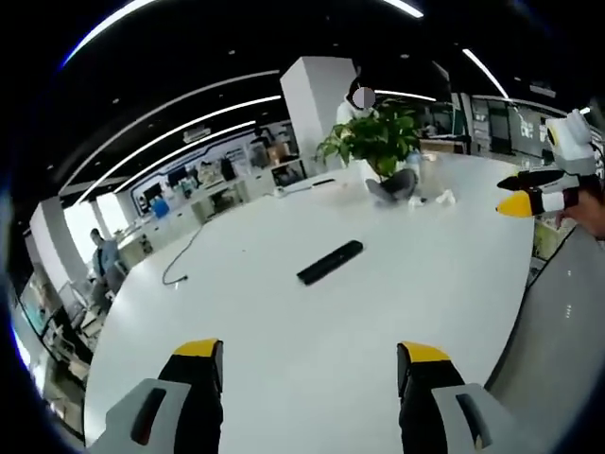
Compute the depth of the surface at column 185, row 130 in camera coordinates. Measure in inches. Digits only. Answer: 133.0
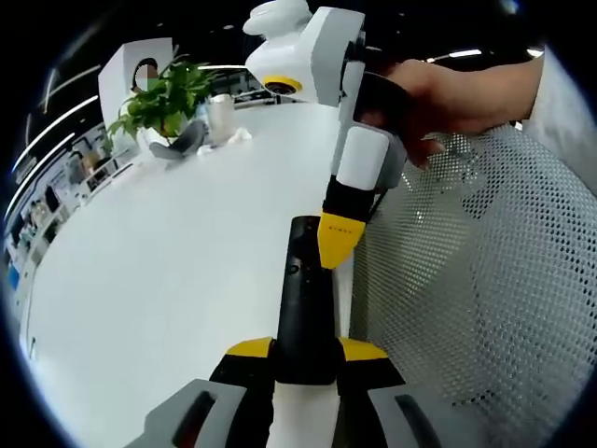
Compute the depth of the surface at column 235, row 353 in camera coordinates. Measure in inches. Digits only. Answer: 3.2
